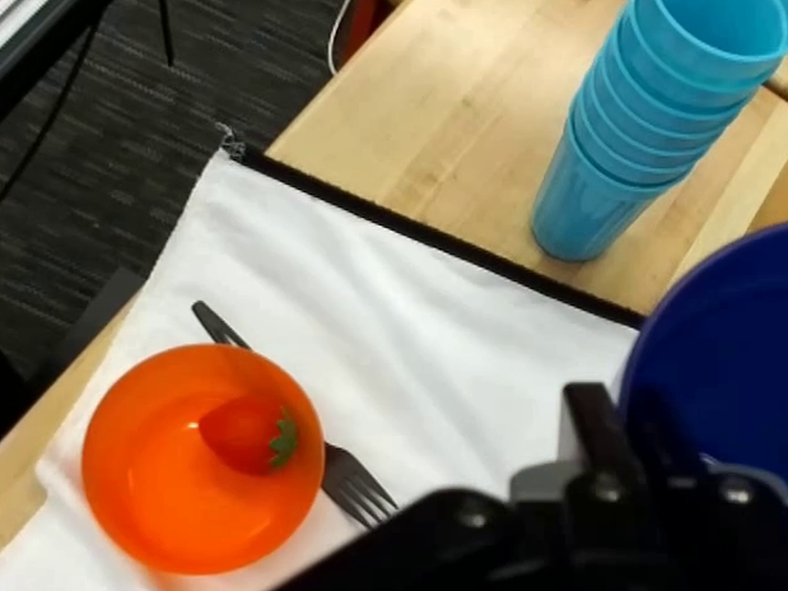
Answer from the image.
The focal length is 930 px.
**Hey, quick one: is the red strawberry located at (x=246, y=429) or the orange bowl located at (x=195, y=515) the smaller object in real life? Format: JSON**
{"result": "red strawberry"}

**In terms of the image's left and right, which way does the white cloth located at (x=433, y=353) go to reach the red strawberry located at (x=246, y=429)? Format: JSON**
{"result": "left"}

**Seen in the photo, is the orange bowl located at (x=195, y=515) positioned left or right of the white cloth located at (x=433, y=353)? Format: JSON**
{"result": "left"}

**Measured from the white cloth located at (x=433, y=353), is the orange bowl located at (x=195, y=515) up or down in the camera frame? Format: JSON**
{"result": "down"}

